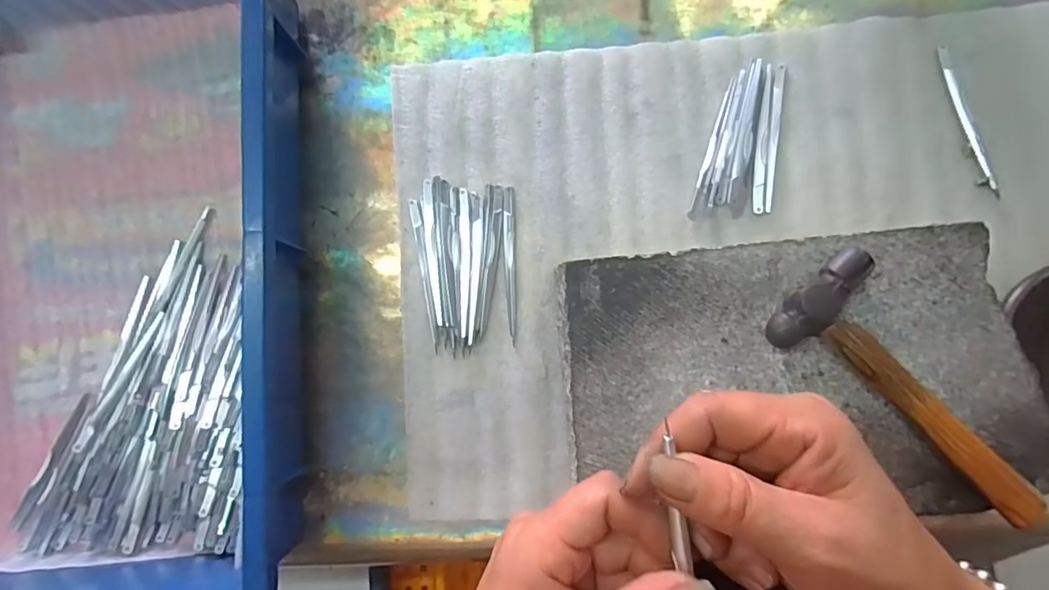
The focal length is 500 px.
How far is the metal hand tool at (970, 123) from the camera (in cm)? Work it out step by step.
Edge pixels: (940, 46), (988, 188)
True size across the view: about 9.8 cm
Apparent size = sqrt((988 - 940)^2 + (188 - 46)^2) = 150 px
Depth = focal length * true size / apparent size = 500 * 9.8 / 150 = 32.7 cm
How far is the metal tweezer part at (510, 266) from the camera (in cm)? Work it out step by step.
Edge pixels: (508, 187), (512, 343)
True size across the view: about 10.8 cm
Apparent size = sqrt((512 - 508)^2 + (343 - 187)^2) = 156 px
Depth = focal length * true size / apparent size = 500 * 10.8 / 156 = 34.6 cm
